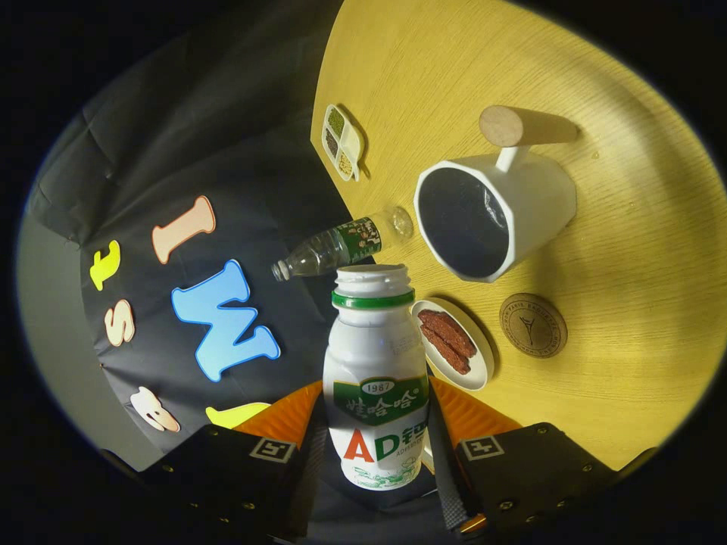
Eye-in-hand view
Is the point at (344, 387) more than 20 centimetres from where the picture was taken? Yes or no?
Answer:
no
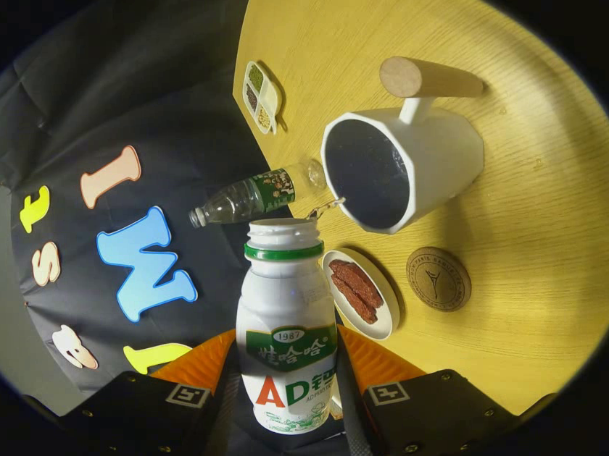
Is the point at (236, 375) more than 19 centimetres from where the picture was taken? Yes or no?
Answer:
no
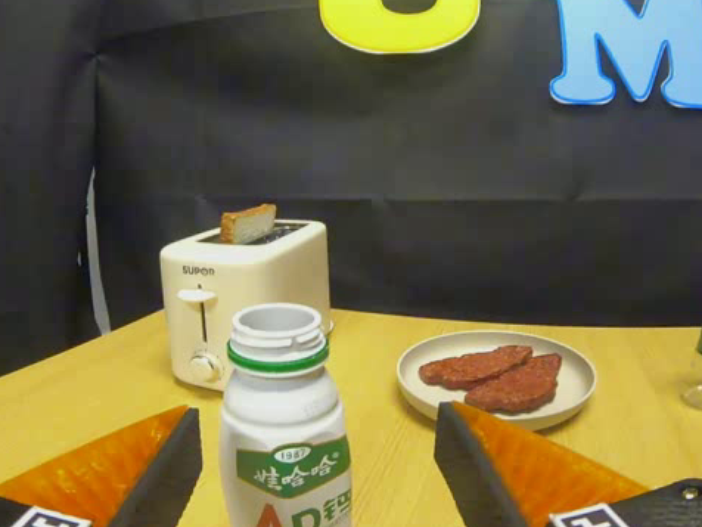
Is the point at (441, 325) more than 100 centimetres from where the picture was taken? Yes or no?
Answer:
no
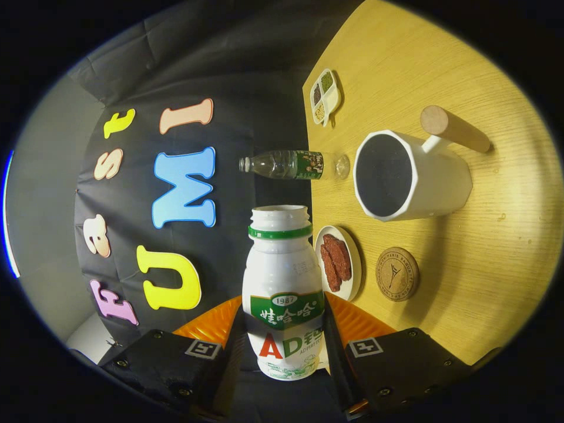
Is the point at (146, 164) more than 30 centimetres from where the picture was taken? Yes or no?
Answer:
yes
